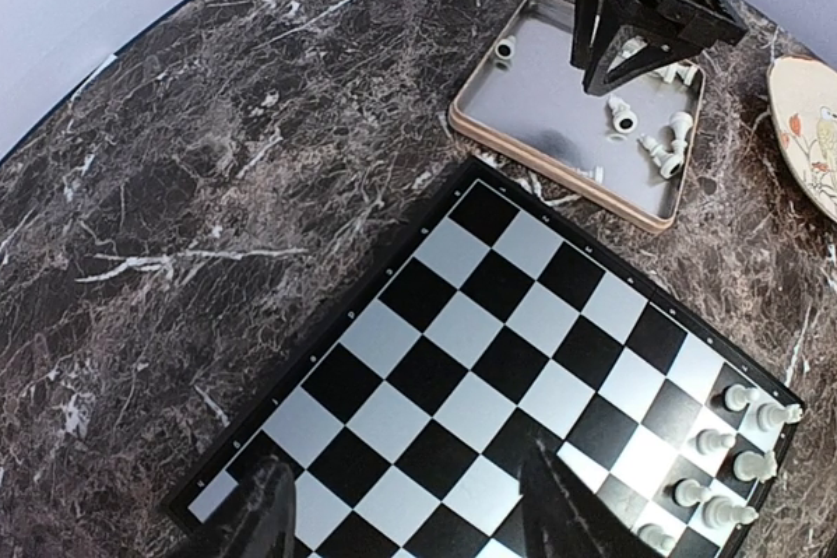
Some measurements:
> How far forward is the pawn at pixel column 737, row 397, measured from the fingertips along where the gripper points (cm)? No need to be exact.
10 cm or so.
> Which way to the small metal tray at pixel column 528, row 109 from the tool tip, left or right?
Easy: right.
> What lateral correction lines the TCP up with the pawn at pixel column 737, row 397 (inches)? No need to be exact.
Should be 8 in right.
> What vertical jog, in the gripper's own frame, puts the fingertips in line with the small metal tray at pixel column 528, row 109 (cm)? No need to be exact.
It's 3 cm up in the gripper's frame.
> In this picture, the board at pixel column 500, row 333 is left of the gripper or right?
I'd say right.
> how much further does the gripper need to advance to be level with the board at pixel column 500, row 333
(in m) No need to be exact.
0.14 m from the fingertips.
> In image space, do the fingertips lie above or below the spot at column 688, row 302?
The fingertips appear below the spot at column 688, row 302 in the image.
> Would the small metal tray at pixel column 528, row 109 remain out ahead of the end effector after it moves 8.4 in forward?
yes
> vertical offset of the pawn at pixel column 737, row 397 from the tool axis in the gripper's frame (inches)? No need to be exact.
The gripper should go 4 in down.
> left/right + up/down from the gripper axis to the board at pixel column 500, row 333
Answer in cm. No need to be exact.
You'd move 5 cm right and 7 cm down.
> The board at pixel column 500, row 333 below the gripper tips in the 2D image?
No.
